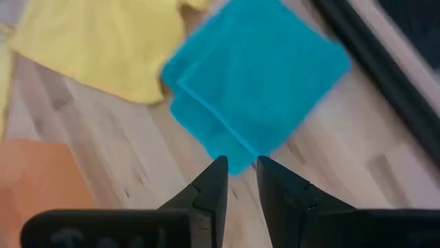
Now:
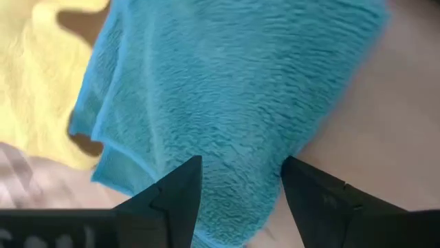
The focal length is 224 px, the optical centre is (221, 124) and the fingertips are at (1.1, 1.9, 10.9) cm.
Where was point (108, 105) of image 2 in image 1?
[196, 69]
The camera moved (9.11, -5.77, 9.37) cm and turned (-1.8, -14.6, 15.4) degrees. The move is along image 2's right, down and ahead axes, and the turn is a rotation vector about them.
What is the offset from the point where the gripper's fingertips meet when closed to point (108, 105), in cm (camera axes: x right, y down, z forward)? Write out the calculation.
In image 1: (196, 69)
Lens distortion: small
Without the rotation = (196, 69) rotated by (1.8, 14.6, -15.4) degrees = (238, 63)
Shift in x = 238 - 108 = 130 px
Pixels from centre = 238 - 221 = 17 px
Depth = (focal length · move right - pixels from centre · move ahead) / shift = (224 · 9.11 - 17 · 9.37) / 130 = (2040.64 - 159.29) / 130 = 1881.35 / 130 = 14.5 cm
Right of the camera = (x - centre x) · depth / focal length = (108 - 221) · 14.5 / 224 = -7.3 cm
Down from the camera = (y - centre y) · depth / focal length = (105 - 124) · 14.5 / 224 = -1.2 cm
From the fingertips = (right, down, depth) - fingertips = (-7.3, -1.2, 14.5) - (1.1, 1.9, 10.9) = (-8.4, -3.1, 3.6) cm
If I closed now, would that point be between the fingertips? no
